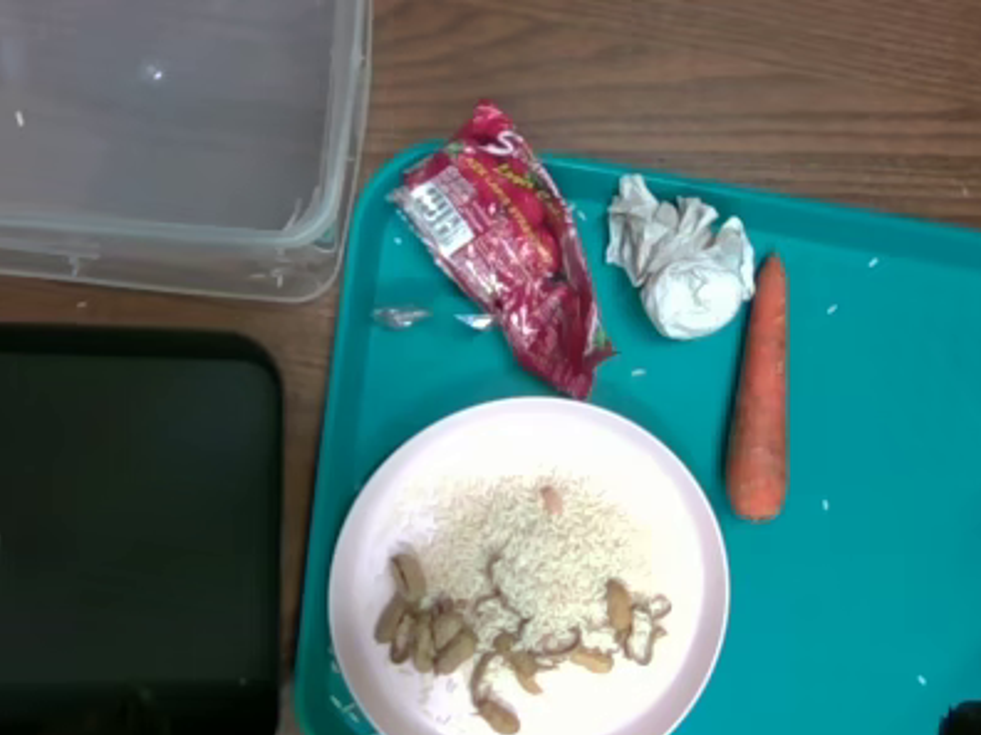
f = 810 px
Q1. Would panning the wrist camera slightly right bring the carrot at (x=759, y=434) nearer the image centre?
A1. yes

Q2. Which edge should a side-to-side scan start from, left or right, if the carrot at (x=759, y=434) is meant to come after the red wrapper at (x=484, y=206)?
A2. left

